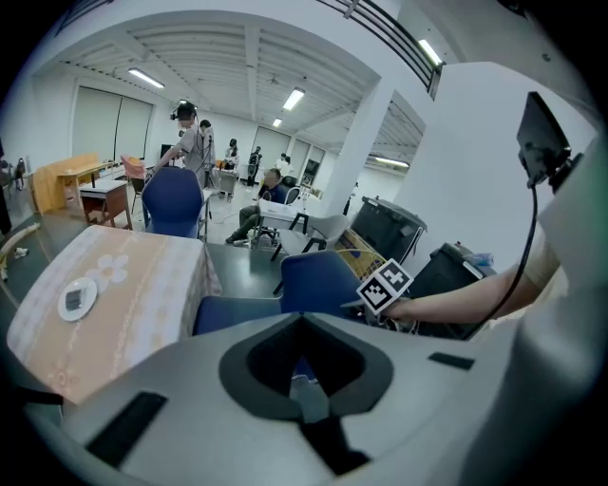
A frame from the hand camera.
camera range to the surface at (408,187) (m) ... 1.54
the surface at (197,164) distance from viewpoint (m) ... 1.39
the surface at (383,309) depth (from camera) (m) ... 0.33
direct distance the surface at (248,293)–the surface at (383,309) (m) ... 1.07
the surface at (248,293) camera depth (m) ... 1.14
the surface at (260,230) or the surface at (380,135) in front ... surface at (260,230)
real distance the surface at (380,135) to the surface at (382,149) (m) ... 0.62
